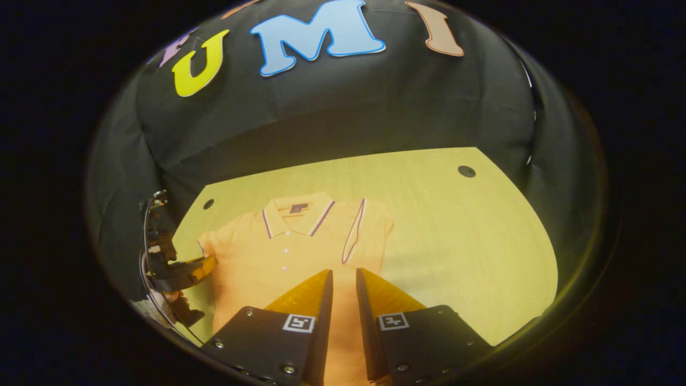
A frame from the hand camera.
The estimated depth of the point at <461, 215> from the camera is 315 mm.
The estimated depth of the point at <285, 89> from the camera is 409 mm.
The estimated depth of the point at <427, 125> from the camera is 491 mm.
The estimated depth of the point at <398, 74> from the camera is 370 mm.
